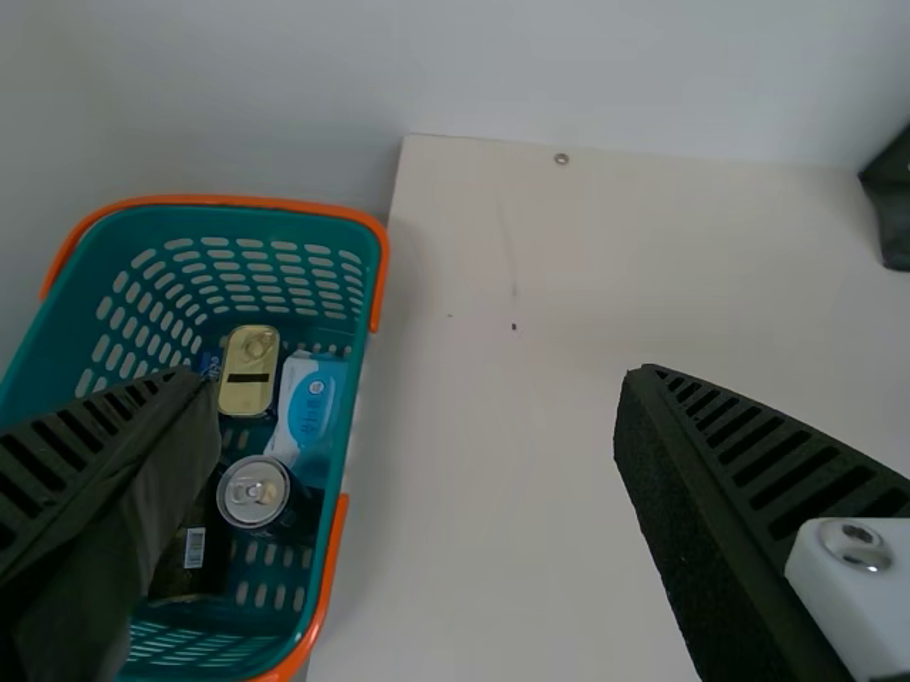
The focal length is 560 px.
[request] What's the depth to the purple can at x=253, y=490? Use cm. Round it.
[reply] About 41 cm
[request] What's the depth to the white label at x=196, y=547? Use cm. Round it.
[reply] About 48 cm
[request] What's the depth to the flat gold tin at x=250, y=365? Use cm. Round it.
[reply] About 57 cm
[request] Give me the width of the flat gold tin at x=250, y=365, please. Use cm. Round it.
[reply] About 6 cm
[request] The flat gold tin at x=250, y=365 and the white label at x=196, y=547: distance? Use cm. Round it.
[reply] About 18 cm
